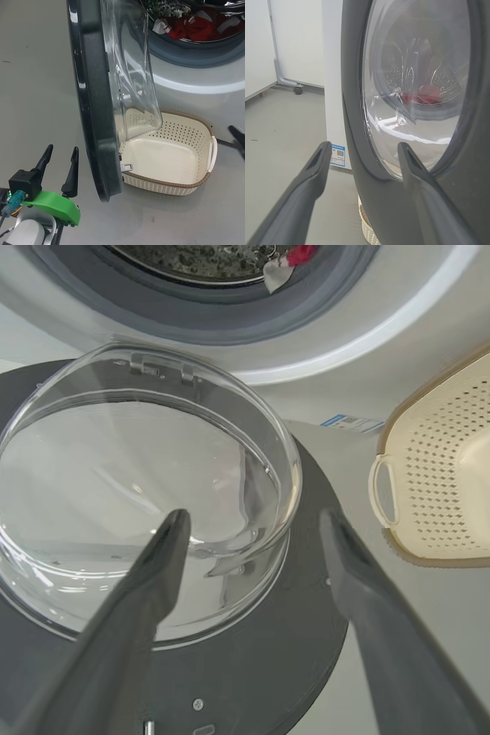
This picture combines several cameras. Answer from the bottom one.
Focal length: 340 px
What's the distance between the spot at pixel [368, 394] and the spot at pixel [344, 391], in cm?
I'd say 3.4 cm.

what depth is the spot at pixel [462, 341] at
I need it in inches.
Around 13.7 in.

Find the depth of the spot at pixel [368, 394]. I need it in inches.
18.3 in from the camera.

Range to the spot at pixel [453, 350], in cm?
36.2 cm from the camera.

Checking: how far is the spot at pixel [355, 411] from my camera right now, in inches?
20.2 in.

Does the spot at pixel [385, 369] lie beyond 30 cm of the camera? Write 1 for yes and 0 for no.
1

